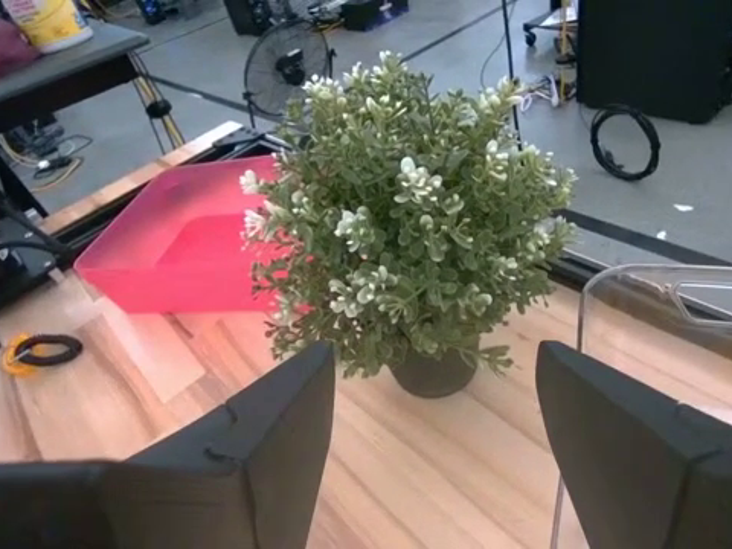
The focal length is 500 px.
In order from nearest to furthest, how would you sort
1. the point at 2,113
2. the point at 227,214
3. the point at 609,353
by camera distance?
the point at 609,353, the point at 227,214, the point at 2,113

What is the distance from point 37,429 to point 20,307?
21.1cm

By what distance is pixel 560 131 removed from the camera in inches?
85.68

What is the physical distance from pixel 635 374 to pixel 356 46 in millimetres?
3962

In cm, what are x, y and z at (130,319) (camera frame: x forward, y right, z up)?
(51.1, -23.7, -4.5)

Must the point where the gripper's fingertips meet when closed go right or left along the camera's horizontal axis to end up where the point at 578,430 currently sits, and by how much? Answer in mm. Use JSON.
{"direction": "right", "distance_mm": 21}

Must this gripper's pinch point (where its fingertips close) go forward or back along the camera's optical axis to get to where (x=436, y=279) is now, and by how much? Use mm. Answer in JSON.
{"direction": "forward", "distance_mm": 112}

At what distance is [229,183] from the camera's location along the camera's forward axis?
60.8 centimetres

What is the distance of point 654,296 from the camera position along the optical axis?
1.143ft

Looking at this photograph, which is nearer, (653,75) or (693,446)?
(693,446)

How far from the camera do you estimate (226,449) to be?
61 millimetres

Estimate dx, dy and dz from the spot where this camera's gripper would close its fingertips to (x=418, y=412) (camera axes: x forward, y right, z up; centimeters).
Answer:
(23.8, 2.1, -7.8)

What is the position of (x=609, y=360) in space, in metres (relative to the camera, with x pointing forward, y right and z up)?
(0.338, 0.171, -0.061)

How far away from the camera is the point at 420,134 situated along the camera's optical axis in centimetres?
22.9

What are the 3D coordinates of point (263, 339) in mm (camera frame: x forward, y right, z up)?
(442, -90, -57)

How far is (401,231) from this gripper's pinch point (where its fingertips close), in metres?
0.115

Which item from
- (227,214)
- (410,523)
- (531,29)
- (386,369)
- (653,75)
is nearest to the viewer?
(410,523)

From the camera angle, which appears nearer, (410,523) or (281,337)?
(281,337)

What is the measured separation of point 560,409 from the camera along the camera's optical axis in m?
0.091

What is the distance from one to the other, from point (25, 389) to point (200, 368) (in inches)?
7.03

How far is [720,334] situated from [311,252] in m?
0.276

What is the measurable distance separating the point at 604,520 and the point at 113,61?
100.8 cm

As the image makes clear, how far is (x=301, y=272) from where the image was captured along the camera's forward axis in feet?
0.848

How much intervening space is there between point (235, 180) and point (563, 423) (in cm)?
56.6

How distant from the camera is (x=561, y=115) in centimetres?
228.5

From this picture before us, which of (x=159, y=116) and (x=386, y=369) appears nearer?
(x=386, y=369)

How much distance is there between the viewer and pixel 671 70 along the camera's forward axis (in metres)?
1.927
